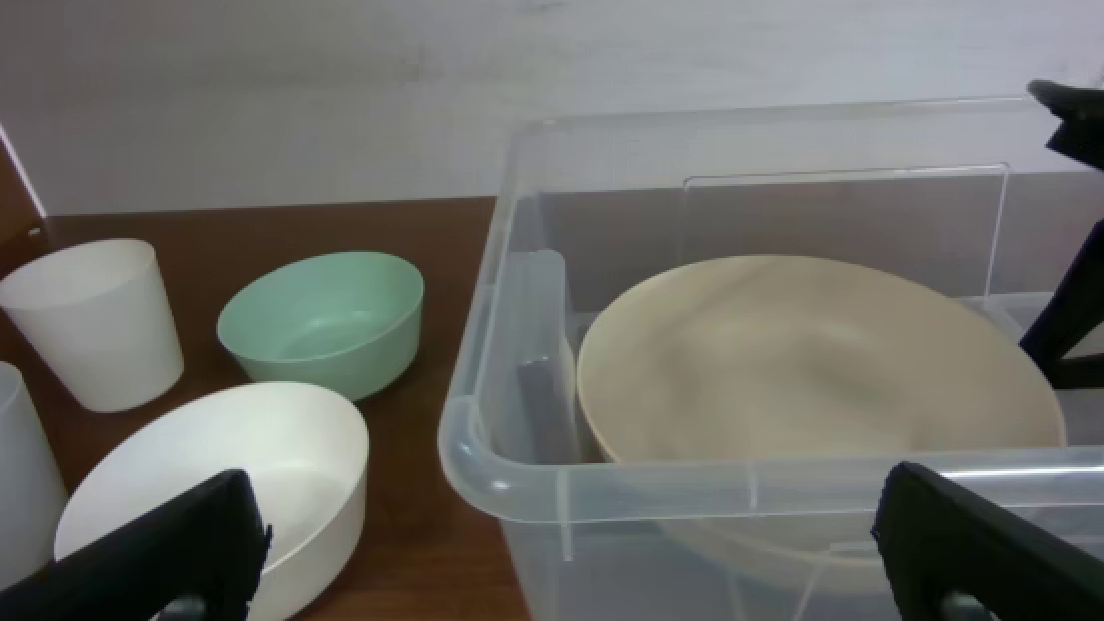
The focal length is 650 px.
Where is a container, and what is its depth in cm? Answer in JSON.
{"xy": [116, 332], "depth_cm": 35.2}
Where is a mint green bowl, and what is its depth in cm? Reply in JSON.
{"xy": [320, 324], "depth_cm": 43.1}
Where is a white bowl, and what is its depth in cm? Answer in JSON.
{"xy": [280, 430], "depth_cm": 31.5}
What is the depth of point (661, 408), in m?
0.294
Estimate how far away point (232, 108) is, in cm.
59.8
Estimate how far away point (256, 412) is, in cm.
31.3
